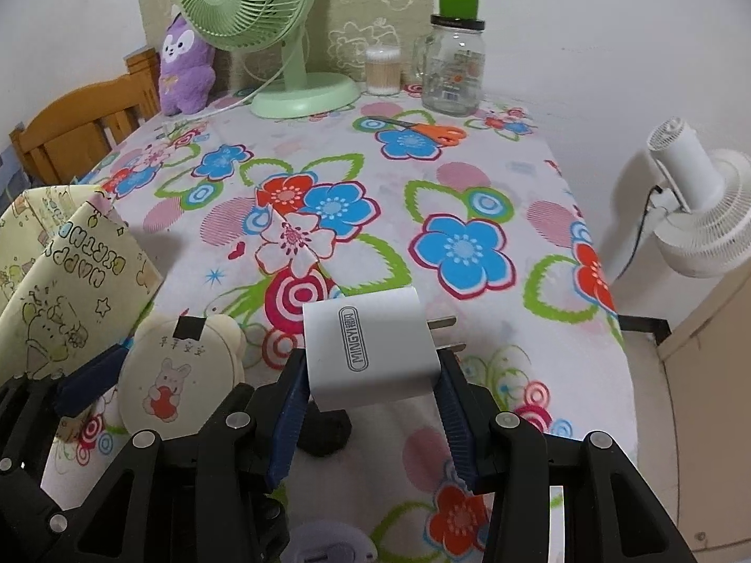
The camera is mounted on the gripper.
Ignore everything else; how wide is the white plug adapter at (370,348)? 1.7 inches
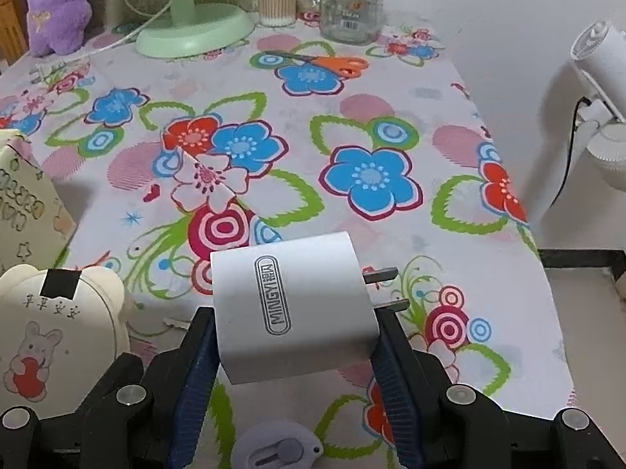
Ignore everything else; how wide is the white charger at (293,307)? 1.7 inches
